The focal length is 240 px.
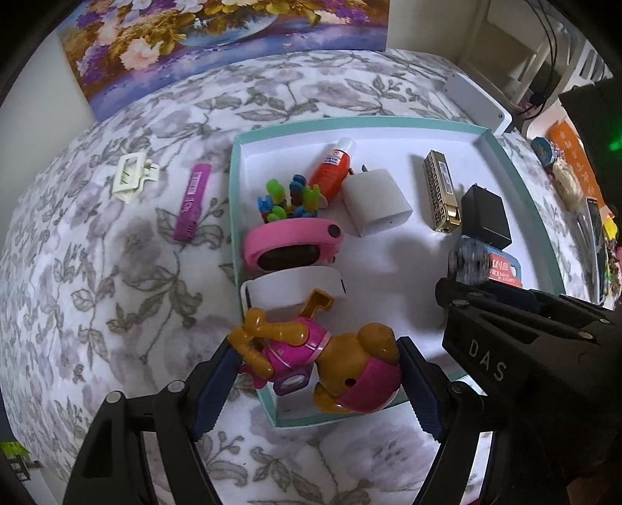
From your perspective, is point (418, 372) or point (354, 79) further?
point (354, 79)

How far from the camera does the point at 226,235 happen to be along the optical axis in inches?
7.24

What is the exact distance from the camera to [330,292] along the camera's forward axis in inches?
5.02

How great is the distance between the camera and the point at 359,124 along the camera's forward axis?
19.2cm

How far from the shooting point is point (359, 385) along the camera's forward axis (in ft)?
0.28

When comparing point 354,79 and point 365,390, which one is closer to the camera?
point 365,390

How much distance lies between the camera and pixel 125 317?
0.16 m

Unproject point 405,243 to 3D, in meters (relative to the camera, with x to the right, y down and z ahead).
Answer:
(0.072, -0.023, 0.179)

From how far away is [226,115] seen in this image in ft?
0.74

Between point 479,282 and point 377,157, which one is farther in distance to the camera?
point 377,157

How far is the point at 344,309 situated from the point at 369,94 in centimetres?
26.9

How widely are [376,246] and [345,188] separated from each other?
1.97 inches

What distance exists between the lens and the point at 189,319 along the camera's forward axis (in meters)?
0.17

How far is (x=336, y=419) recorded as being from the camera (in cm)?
12.2

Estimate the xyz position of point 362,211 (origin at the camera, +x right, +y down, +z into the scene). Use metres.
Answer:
(0.033, -0.043, 0.160)

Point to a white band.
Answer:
[293,286]

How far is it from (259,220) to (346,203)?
0.227 ft

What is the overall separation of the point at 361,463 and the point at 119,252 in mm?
286
